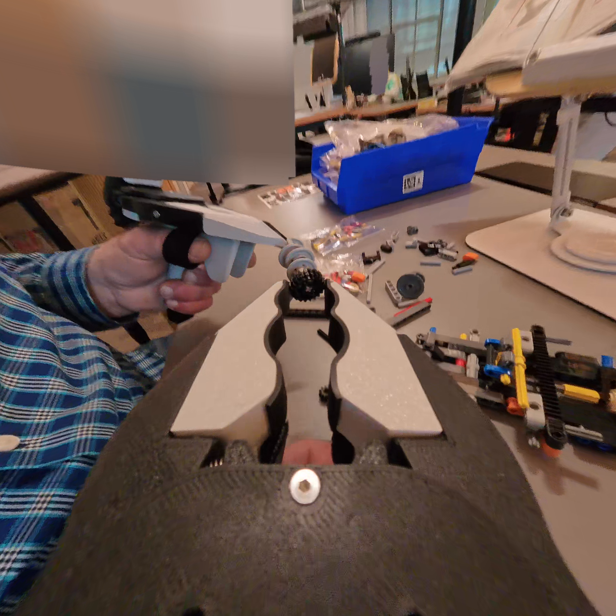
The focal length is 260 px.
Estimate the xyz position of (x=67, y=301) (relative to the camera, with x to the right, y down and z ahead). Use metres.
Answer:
(-0.236, -0.006, 0.254)

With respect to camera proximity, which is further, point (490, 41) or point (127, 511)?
point (490, 41)

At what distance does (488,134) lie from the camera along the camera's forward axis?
6.572 ft

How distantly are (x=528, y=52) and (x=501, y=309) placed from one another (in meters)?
0.250

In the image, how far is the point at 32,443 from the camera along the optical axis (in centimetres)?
13.6

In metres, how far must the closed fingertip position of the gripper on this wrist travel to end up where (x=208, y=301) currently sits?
0.159

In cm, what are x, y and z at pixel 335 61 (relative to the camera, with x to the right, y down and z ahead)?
(19.6, -174.0, 182.2)

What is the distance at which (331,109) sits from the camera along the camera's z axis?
1695mm

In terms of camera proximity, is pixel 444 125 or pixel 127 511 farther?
pixel 444 125

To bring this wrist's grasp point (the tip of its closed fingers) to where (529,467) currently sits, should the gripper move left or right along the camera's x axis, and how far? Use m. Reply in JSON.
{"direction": "right", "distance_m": 0.128}

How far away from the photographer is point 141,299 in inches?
10.03

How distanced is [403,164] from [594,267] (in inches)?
12.58

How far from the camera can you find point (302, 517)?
4.5cm

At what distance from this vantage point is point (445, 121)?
0.524m

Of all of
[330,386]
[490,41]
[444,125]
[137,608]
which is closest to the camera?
[137,608]

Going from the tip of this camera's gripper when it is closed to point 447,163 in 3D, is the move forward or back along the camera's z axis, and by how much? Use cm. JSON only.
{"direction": "forward", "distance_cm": 32.9}

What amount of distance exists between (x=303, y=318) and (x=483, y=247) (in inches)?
9.78

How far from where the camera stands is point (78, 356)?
200 mm

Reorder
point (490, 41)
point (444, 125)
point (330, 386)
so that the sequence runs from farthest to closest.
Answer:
point (444, 125), point (490, 41), point (330, 386)

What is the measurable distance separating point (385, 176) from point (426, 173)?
8.3 centimetres

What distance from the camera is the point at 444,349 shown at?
21.2 centimetres

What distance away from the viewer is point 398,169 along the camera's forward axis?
0.466 m

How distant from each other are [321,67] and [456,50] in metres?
1.517

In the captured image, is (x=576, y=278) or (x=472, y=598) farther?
(x=576, y=278)

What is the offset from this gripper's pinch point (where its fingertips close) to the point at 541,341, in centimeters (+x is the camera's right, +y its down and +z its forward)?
(17.4, 4.0, 4.1)

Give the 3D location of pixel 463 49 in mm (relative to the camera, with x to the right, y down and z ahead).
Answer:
(507, -845, 844)

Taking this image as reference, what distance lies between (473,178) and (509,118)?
2144 mm
